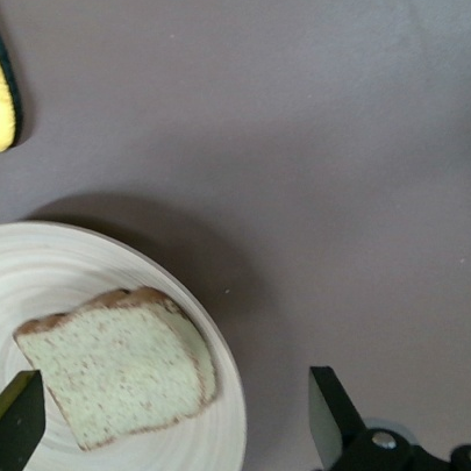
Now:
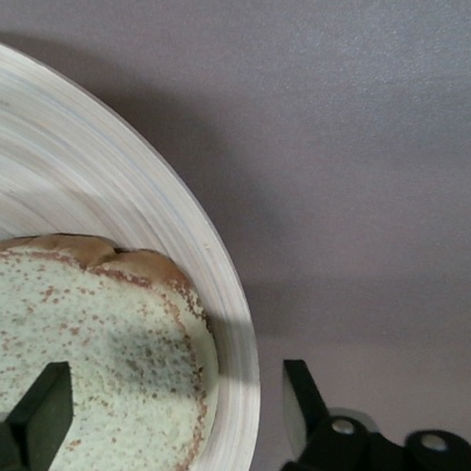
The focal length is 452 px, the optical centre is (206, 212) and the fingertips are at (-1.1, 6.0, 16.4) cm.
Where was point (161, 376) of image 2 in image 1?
[168, 351]
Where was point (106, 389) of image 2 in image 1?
[148, 368]
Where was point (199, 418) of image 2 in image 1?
[195, 367]
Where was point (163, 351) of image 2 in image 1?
[162, 337]
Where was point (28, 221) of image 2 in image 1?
[82, 295]
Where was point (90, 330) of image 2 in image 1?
[126, 339]
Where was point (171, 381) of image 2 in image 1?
[174, 352]
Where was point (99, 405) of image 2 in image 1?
[149, 378]
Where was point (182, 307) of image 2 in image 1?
[160, 311]
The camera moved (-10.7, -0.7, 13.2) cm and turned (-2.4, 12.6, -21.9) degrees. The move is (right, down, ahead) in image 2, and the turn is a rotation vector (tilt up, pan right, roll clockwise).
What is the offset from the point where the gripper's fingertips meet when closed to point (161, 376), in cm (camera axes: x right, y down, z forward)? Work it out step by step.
Match in image 1: (168, 351)
Lens distortion: small
With the camera's turn undone = (168, 351) rotated by (2.4, -12.6, 21.9) degrees = (19, 294)
Disparity in x = 19 - 161 = -142 px
Pixels from centre = 19 - 206 = -187 px
Depth = (focal length * move right - pixels from centre * move ahead) / disparity = (452 * (-10.7) - (-187) * 13.2) / (-142) = (-4836.4 - (-2468.4)) / (-142) = -2368 / (-142) = 16.7 cm
Right of the camera = (x - centre x) * depth / focal length = (161 - 206) * 16.7 / 452 = -1.7 cm
Down from the camera = (y - centre y) * depth / focal length = (376 - 212) * 16.7 / 452 = 6.1 cm
From the fingertips = (right, down, depth) - fingertips = (-1.7, 6.1, 16.7) - (-1.1, 6.0, 16.4) = (-0.6, 0.1, 0.3) cm
Would closing now pinch that exact spot? yes
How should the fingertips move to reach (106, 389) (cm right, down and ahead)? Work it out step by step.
Match in image 1: (148, 368)
Lens distortion: small
With the camera's turn undone = (148, 368) rotated by (2.4, -12.6, 21.9) degrees = (-9, 303)
Disparity in x = -9 - 106 = -115 px
Pixels from centre = -9 - 206 = -215 px
Depth = (focal length * move right - pixels from centre * move ahead) / disparity = (452 * (-10.7) - (-215) * 13.2) / (-115) = (-4836.4 - (-2838)) / (-115) = -1998.4 / (-115) = 17.4 cm
Right of the camera = (x - centre x) * depth / focal length = (106 - 206) * 17.4 / 452 = -3.8 cm
Down from the camera = (y - centre y) * depth / focal length = (389 - 212) * 17.4 / 452 = 6.8 cm
From the fingertips = (right, down, depth) - fingertips = (-3.8, 6.8, 17.4) - (-1.1, 6.0, 16.4) = (-2.7, 0.8, 1.0) cm
Would closing now pinch that exact spot? maybe
